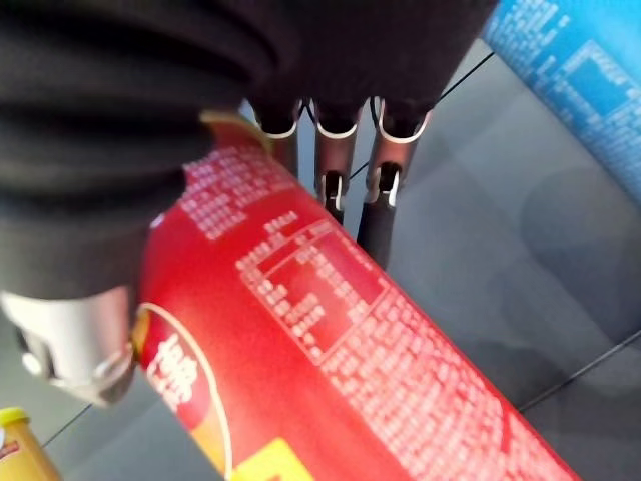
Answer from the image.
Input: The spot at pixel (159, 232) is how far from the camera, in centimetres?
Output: The camera sees the spot at pixel (159, 232) at a depth of 8.3 centimetres.
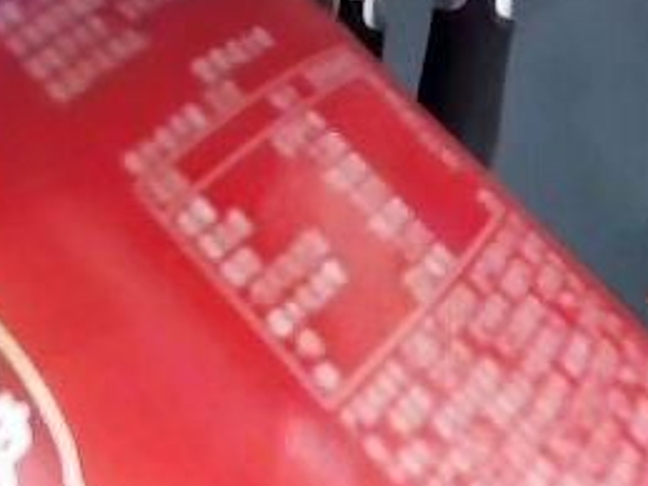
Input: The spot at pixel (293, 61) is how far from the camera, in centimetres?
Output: The camera sees the spot at pixel (293, 61) at a depth of 8.4 centimetres.
